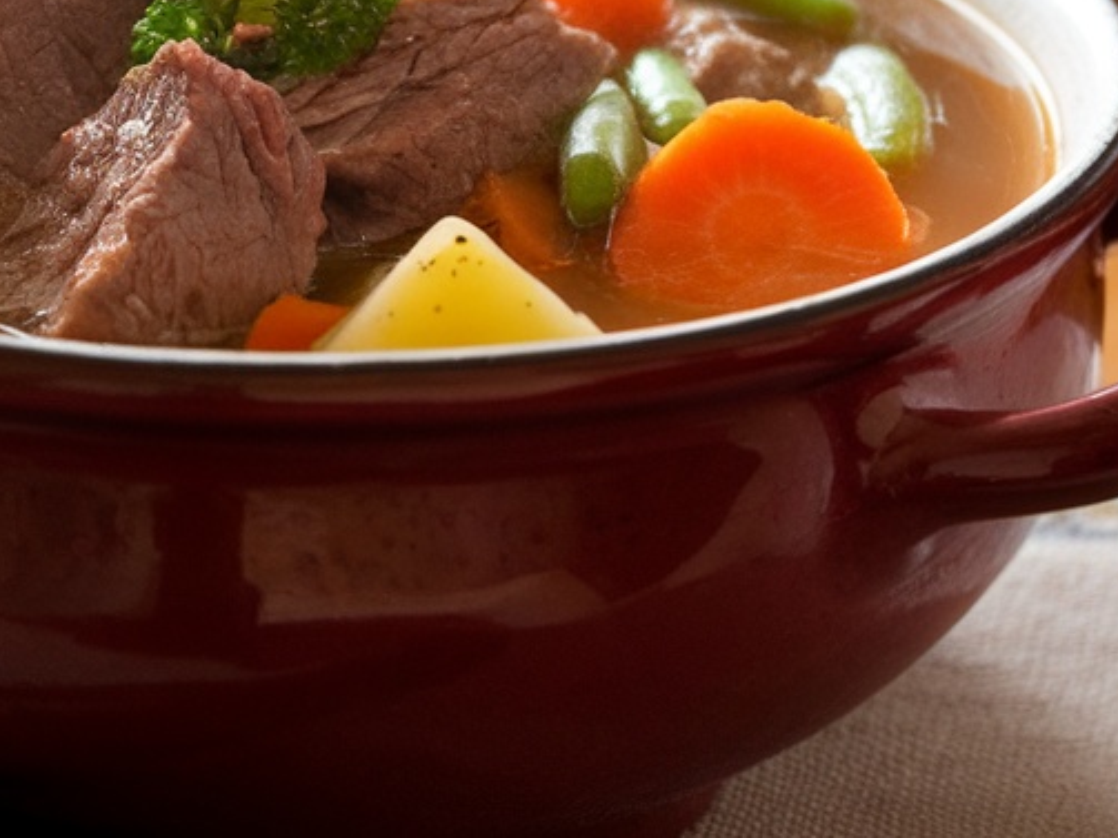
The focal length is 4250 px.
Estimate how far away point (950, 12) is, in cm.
48.8
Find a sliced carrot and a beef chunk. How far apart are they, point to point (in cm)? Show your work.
Sliced carrot: at (754, 212), depth ≈ 44.5 cm
Beef chunk: at (154, 212), depth ≈ 41.8 cm
Gap across the image ≈ 6.4 cm
Depth gap = 44.5 - 41.8 = 2.7 cm
Total distance = √(gap across the image² + depth gap²) = √(6.4² + 2.7²) = 6.9 cm
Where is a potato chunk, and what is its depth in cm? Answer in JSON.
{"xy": [456, 298], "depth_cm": 40.7}
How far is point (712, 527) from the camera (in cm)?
38.9
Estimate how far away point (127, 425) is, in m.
0.38
